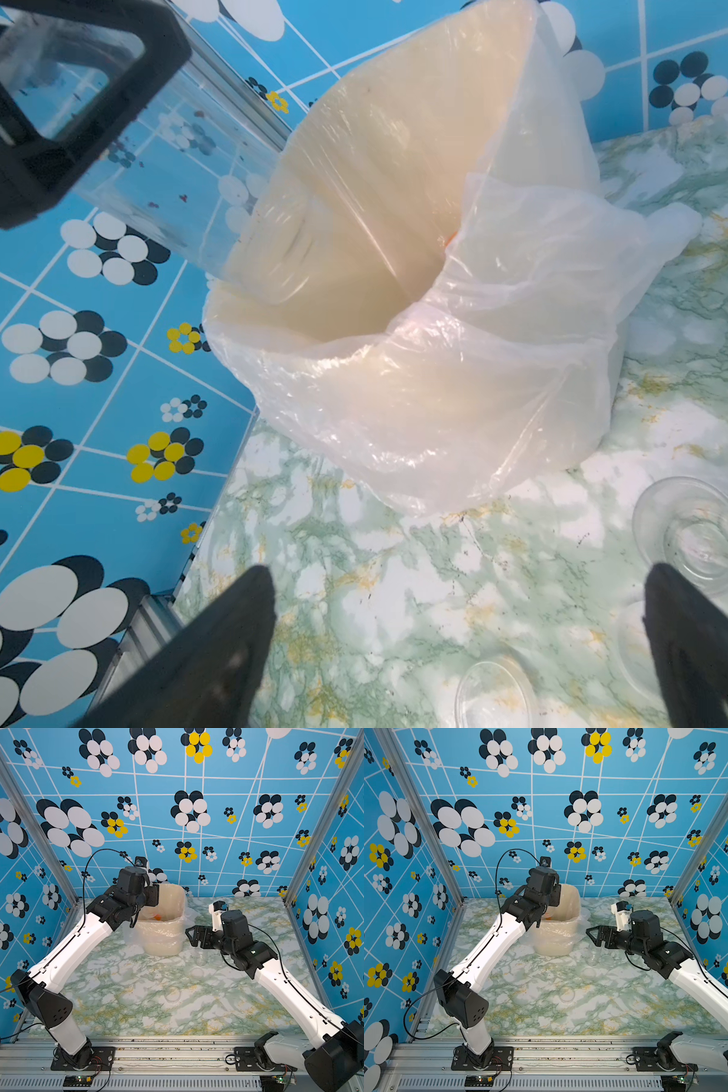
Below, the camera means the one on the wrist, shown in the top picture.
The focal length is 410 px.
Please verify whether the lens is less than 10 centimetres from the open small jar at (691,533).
Nope.
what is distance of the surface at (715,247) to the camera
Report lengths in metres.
Close to 0.312 metres.
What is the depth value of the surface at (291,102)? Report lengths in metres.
About 0.699 metres.
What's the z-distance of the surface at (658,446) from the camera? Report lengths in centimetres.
Somewhere near 28.8 centimetres.
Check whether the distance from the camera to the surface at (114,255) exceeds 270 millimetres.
Yep.
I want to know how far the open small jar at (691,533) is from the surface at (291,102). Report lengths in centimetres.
approx 76.5 centimetres
